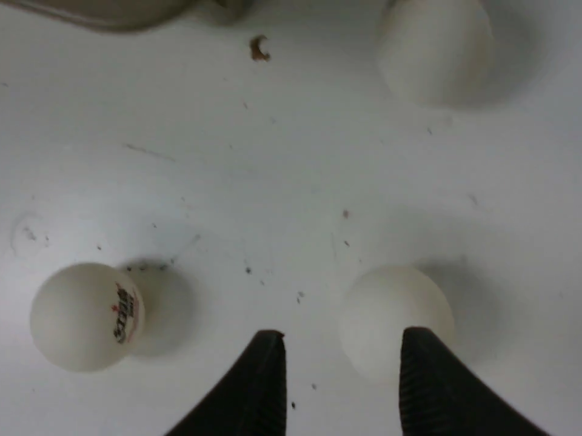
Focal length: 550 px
The depth of the spot at (102, 297) is 20.0 cm.
Between the spot at (56, 294) and the spot at (128, 49), the object deeper in the scene is the spot at (128, 49).
The camera is separated from the spot at (492, 373) by 20.1 cm.
The 3D distance between the spot at (528, 119) and the spot at (56, 294) comes to 18.3 cm.
